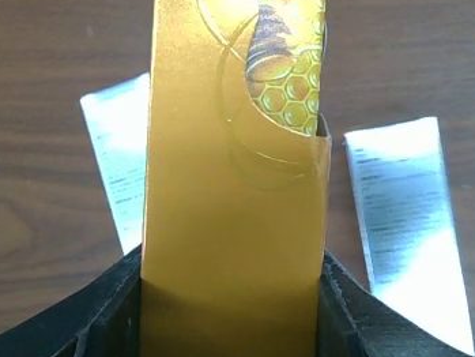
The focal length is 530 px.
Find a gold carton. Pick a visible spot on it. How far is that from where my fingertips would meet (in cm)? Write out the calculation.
Where the fingertips would meet: pixel (233, 257), depth ≈ 14.8 cm
Gold carton: pixel (237, 171), depth ≈ 11.6 cm
Forward = object depth − fingertip depth = 11.6 − 14.8 = -3.2 cm
Right of the fingertips ≈ 0.3 cm
Down from the fingertips ≈ -2.4 cm
Distance = √(forward² + right² + down²) = √((-3.2)² + 0.3² + (-2.4)²) = 4.0 cm
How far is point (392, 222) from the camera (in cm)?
26.0
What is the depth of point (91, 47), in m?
0.328
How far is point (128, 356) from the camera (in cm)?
10.8
